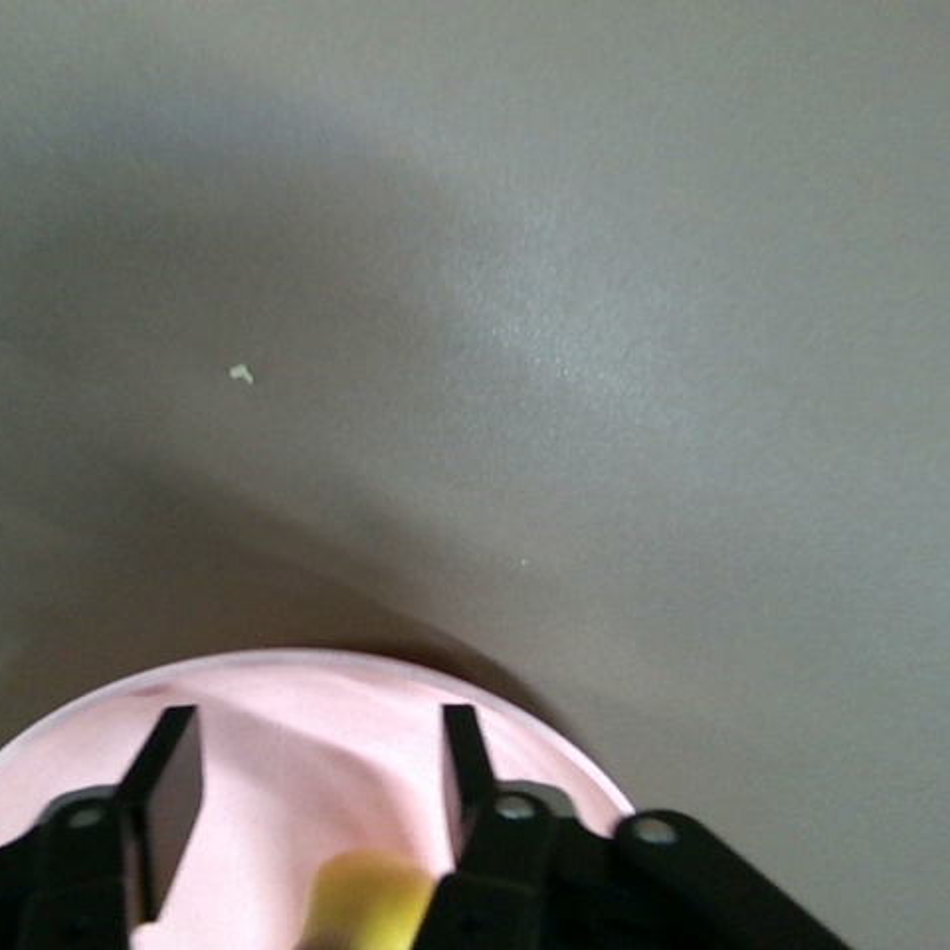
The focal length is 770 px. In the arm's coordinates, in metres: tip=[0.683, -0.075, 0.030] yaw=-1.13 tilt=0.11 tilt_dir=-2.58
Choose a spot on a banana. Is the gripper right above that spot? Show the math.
Banana: pixel (367, 901)
Going straight down, the gripper lands at: (323, 715)
Error right in the image ≈ 0.010 m
Error up in the image ≈ -0.024 m
Image right, in the arm's axes = (cos(yaw), sin(yaw)) = (cos(-1.13), sin(-1.13)) = (0.427, -0.904)
Image up, in the arm's axes = (-sin(yaw), cos(yaw)) = (0.904, 0.427)
Move = error right × image right + error up × image up = 0.010 × (0.427, -0.904) + (-0.024) × (0.904, 0.427) = (-0.017, -0.019) m
Target = tip + move = (0.683, -0.075) + (-0.017, -0.019) = (0.666, -0.094) m
Distance to move = √((-0.017)² + (-0.019)²) = 0.025 m
Lined up (within 0.02 m)? 0.025 ≥ 0.02, so no
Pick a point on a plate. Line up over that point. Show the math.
Plate: pixel (525, 743)
Going straight down, the gripper lands at: (323, 715)
Error right in the image ≈ 0.046 m
Error up in the image ≈ -0.005 m
Image right, in the arm's axes = (cos(yaw), sin(yaw)) = (cos(-1.13), sin(-1.13)) = (0.427, -0.904)
Image up, in the arm's axes = (-sin(yaw), cos(yaw)) = (0.904, 0.427)
Move = error right × image right + error up × image up = 0.046 × (0.427, -0.904) + (-0.005) × (0.904, 0.427) = (0.015, -0.044) m
Target = tip + move = (0.683, -0.075) + (0.015, -0.044) = (0.698, -0.119) m
Distance to move = √(0.015² + (-0.044)²) = 0.046 m
Lined up to begin with (within 0.02 m)? 0.046 ≥ 0.02, so no
